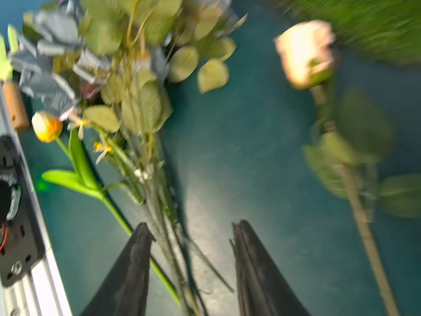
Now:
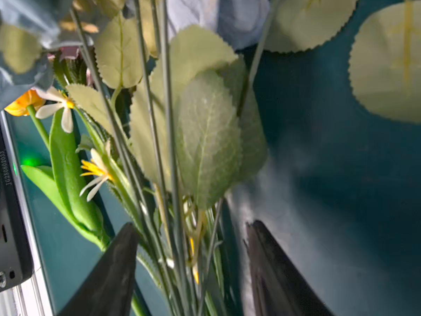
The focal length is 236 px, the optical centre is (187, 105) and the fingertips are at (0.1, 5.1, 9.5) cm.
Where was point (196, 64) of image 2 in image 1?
[144, 80]
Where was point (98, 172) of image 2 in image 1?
[102, 147]
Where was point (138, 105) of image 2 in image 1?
[125, 102]
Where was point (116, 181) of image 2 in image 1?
[112, 150]
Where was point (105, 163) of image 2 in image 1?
[106, 142]
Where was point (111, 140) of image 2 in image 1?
[108, 132]
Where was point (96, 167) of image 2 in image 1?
[101, 144]
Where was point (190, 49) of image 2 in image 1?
[142, 76]
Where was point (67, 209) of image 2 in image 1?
[80, 182]
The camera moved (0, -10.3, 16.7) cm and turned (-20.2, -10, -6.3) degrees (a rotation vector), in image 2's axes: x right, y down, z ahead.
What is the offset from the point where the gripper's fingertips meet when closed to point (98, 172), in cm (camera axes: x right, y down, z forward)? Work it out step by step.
Same point in image 1: (102, 147)
Lens distortion: small
Without the rotation = (102, 147) rotated by (20.2, 10, 6.3) degrees = (147, 56)
Parallax in y = 56 − 172 = -116 px
Pixels from centre = 56 − 105 = -49 px
Depth = (focal length × move down − pixels from centre × move ahead) ÷ parallax = (236 × (-10.3) − (-49) × 16.7) ÷ (-116) = (-2430.8 − (-818.3)) ÷ (-116) = -1612.5 ÷ (-116) = 13.9 cm
Right of the camera ≈ -5.3 cm
Down from the camera ≈ 3.7 cm
Offset = (right, down, depth) − fingertips = (-5.3, 3.7, 13.9) − (0.1, 5.1, 9.5) = (-5.4, -1.4, 4.4) cm
Would the fingertips close on that exact spot? no
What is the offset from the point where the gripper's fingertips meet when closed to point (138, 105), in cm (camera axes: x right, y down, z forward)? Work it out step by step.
Same point in image 1: (125, 102)
Lens distortion: small
Without the rotation = (125, 102) rotated by (20.2, 10, 6.3) degrees = (170, 11)
Parallax in y = 11 − 105 = -94 px
Pixels from centre = 11 − 105 = -94 px
Depth = (focal length × move down − pixels from centre × move ahead) ÷ parallax = (236 × (-10.3) − (-94) × 16.7) ÷ (-94) = (-2430.8 − (-1569.8)) ÷ (-94) = -861 ÷ (-94) = 9.2 cm
Right of the camera = (x − centre x) × depth ÷ focal length = (138 − 187) × 9.2 ÷ 236 = -1.9 cm
Down from the camera = (y − centre y) × depth ÷ focal length = (105 − 105) × 9.2 ÷ 236 = 0.0 cm
Offset = (right, down, depth) − fingertips = (-1.9, 0.0, 9.2) − (0.1, 5.1, 9.5) = (-2.0, -5.1, -0.3) cm
Would the fingertips close on that exact spot? no
